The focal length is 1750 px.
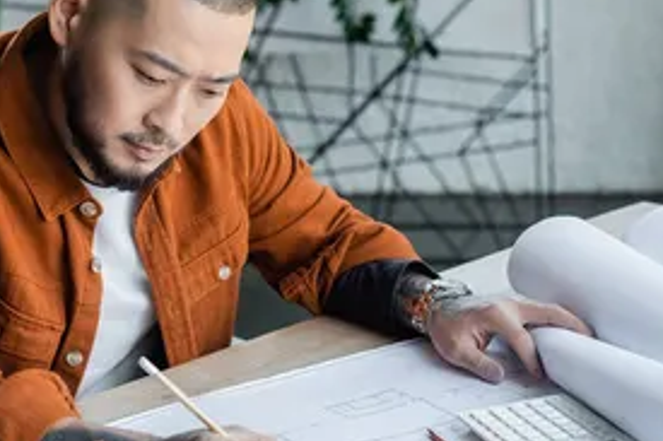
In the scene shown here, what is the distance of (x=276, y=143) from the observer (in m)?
1.81

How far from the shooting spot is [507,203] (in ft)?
14.3

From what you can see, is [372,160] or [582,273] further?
[372,160]

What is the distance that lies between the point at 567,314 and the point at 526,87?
9.05 feet

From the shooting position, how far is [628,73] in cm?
430

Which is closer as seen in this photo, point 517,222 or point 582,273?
point 582,273

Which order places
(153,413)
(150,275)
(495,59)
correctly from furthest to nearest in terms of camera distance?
(495,59) > (150,275) > (153,413)

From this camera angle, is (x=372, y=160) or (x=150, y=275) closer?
(x=150, y=275)

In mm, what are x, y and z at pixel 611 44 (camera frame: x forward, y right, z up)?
(4286, 689, 434)

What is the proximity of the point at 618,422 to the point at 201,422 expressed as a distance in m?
0.32

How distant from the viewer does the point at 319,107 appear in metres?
4.44

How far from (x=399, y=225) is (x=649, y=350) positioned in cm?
280

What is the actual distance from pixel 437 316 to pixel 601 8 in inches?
112

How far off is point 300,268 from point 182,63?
1.18ft

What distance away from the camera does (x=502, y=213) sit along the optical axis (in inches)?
168

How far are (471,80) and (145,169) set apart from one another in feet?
9.05

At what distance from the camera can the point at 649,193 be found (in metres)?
4.37

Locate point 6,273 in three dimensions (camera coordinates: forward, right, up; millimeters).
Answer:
(1551, -285, -47)

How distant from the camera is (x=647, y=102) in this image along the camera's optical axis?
431 centimetres

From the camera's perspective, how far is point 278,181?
71.0 inches

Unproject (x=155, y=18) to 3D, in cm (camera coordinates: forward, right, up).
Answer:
(149, -15, 17)

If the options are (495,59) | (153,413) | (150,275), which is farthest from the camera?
(495,59)

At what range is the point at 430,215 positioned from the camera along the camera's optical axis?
14.1ft
